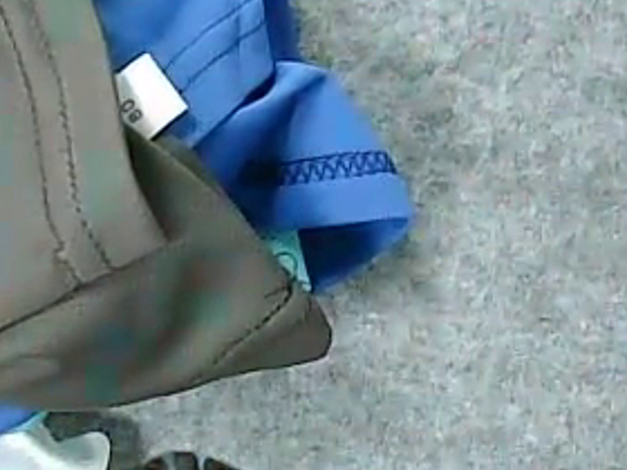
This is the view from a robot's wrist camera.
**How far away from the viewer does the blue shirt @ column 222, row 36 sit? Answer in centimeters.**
I'd say 21.7 centimeters.

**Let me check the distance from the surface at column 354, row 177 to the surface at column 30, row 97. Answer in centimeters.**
Somewhere around 8.1 centimeters.

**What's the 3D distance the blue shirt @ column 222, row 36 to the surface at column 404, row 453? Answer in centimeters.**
Somewhere around 12.4 centimeters.

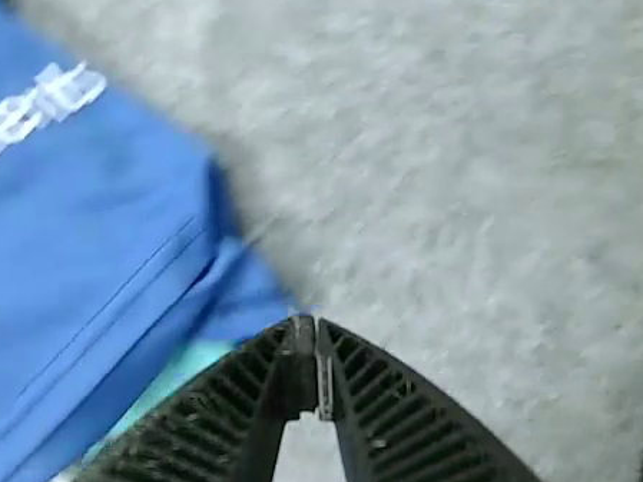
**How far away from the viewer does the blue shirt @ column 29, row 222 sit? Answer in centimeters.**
I'd say 22.0 centimeters.

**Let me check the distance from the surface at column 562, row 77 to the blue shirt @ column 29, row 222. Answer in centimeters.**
Somewhere around 20.9 centimeters.

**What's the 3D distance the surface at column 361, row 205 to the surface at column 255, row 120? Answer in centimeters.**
Somewhere around 5.6 centimeters.

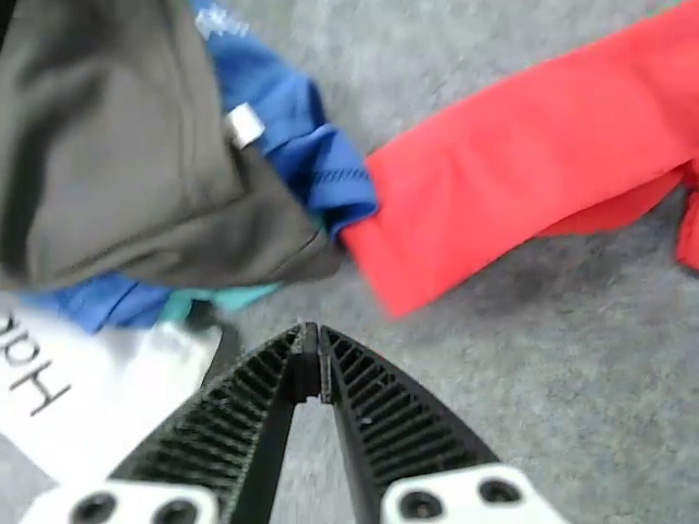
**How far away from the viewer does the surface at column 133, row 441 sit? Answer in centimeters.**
I'd say 20.6 centimeters.

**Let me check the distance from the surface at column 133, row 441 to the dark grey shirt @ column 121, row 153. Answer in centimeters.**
Somewhere around 11.7 centimeters.

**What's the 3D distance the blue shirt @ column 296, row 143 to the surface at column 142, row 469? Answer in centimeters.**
Somewhere around 14.2 centimeters.

